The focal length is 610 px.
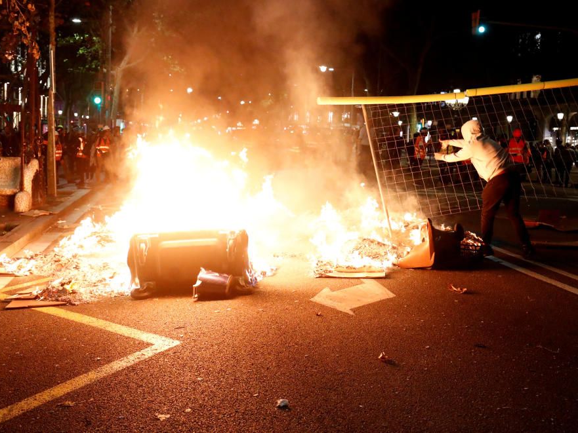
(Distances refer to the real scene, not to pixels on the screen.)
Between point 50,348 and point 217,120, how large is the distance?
53.6 metres

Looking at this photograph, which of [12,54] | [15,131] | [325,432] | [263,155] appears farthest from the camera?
[263,155]

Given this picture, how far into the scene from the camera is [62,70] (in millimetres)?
33516

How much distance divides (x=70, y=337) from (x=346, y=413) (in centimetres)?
245

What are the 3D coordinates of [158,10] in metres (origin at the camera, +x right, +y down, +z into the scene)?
(-6.55, -10.34, 30.54)

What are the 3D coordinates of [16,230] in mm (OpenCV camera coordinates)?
(-4130, 219, 9219)

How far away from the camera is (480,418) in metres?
3.47

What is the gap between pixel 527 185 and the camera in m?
20.5

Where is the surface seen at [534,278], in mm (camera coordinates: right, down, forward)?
(2776, 698, 6897)

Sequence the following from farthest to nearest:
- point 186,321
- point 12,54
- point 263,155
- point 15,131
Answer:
1. point 263,155
2. point 15,131
3. point 12,54
4. point 186,321

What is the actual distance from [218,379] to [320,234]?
528cm

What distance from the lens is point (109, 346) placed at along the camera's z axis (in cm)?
459

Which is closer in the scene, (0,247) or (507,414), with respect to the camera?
(507,414)

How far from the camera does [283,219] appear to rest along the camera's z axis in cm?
1106

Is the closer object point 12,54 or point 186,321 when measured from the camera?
point 186,321

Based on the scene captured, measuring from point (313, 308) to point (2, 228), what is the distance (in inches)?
249

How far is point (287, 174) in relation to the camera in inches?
834

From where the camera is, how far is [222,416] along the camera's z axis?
3.45 meters

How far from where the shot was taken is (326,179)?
1924 cm

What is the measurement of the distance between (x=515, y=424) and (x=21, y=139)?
1146 cm

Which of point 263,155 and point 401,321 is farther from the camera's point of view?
point 263,155

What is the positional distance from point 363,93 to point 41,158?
30.2 meters

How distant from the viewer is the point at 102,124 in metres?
26.2
